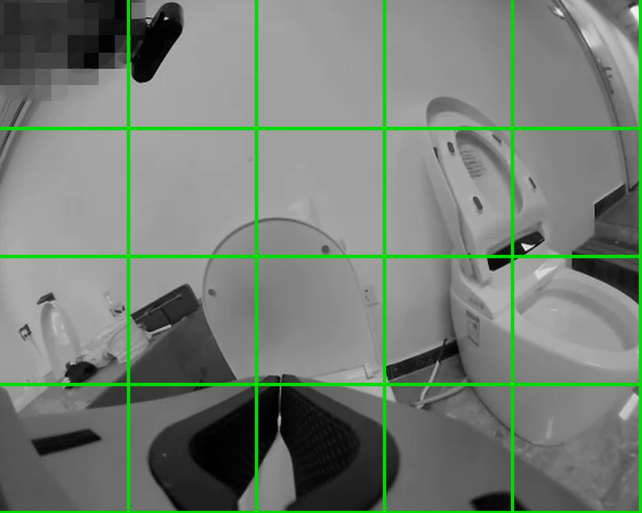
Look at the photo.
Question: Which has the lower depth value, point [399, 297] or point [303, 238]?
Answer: point [303, 238]

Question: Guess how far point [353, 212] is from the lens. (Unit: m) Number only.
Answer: 0.707

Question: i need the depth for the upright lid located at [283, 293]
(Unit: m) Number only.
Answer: 0.430

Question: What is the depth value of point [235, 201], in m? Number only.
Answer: 0.665

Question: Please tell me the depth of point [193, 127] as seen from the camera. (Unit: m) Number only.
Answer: 0.604

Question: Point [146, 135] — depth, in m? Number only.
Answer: 0.584

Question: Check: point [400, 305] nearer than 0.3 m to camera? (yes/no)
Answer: No

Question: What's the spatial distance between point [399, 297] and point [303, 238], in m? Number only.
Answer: 0.532

